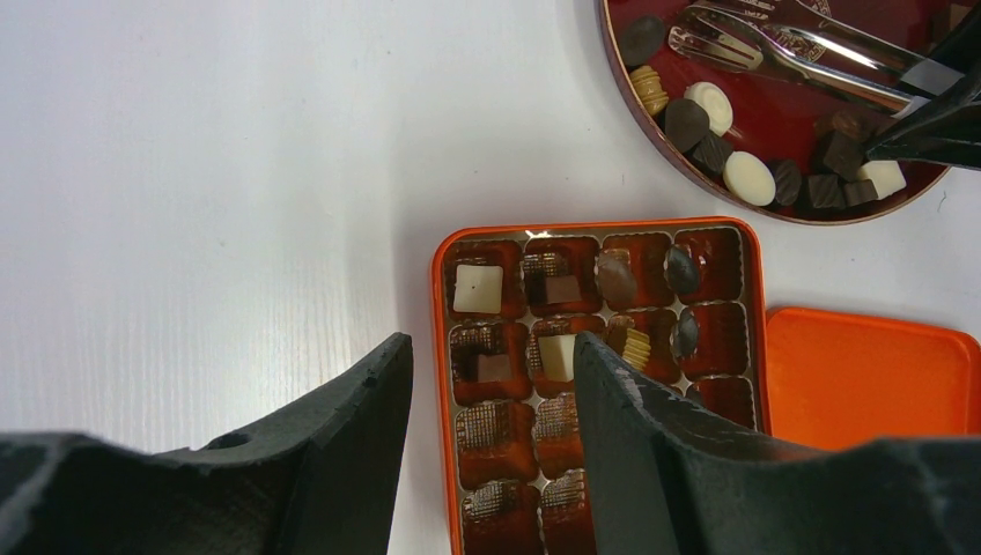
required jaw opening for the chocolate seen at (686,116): 1 inch
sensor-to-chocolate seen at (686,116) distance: 12 inches
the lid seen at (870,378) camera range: 14 inches
